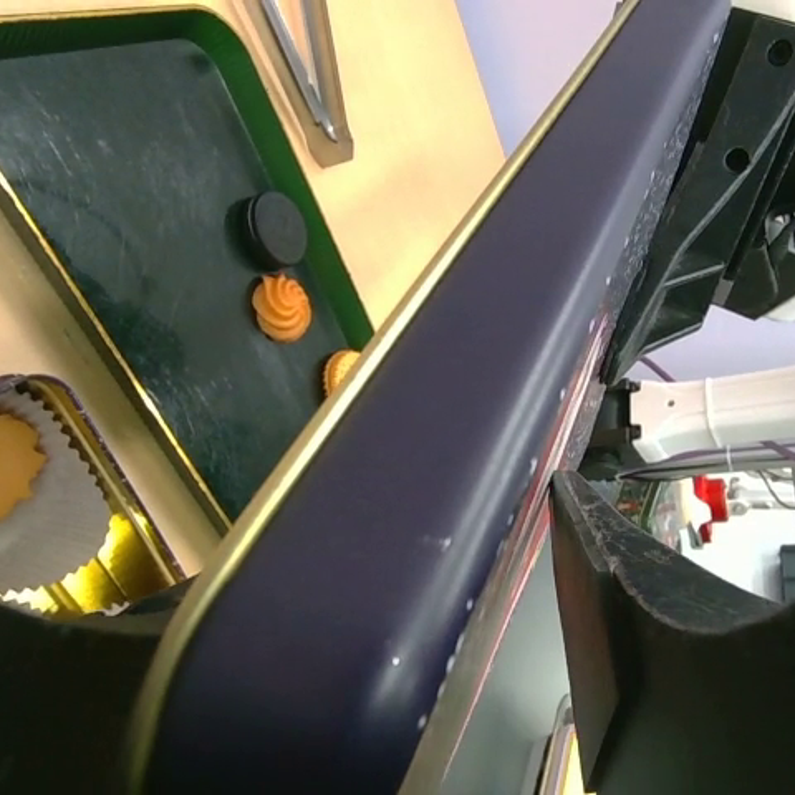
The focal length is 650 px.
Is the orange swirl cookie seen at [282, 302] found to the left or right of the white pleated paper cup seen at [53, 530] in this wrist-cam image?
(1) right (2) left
(1) right
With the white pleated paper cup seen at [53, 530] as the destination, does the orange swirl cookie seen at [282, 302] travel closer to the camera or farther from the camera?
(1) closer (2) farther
(1) closer
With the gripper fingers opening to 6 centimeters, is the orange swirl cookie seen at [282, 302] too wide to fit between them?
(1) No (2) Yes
(1) No
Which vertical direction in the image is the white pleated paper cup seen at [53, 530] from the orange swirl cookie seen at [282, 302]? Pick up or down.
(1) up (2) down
(2) down
